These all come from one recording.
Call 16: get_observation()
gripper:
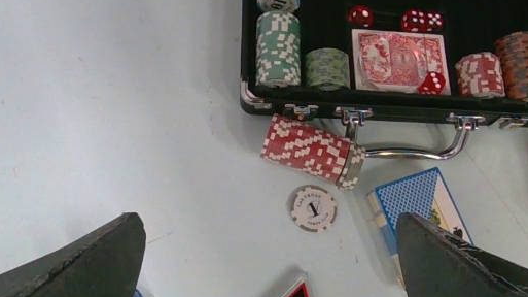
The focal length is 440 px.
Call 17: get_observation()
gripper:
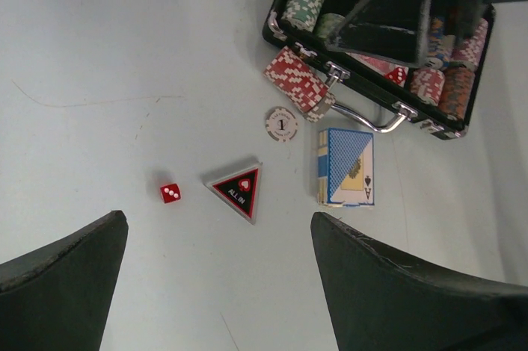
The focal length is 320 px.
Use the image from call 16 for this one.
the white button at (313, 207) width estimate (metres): 0.039
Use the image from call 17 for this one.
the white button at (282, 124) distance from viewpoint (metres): 0.379
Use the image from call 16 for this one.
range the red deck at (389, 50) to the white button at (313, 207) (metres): 0.163
